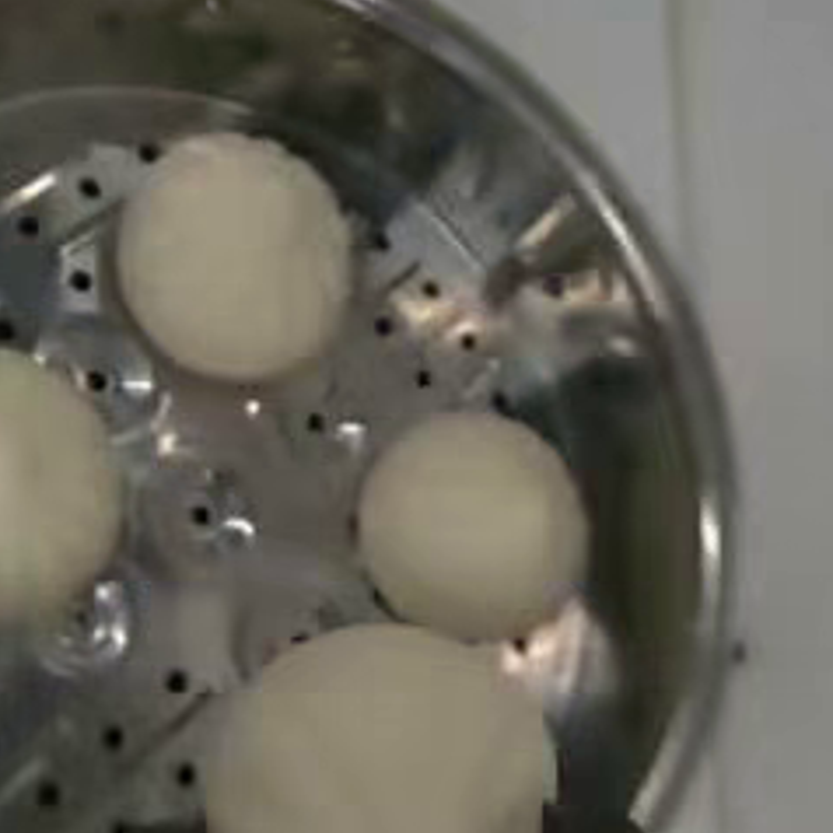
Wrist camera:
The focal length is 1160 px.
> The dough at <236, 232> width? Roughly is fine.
7 cm
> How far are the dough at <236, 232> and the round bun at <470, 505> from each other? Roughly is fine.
11 cm
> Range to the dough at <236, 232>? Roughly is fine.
33 cm
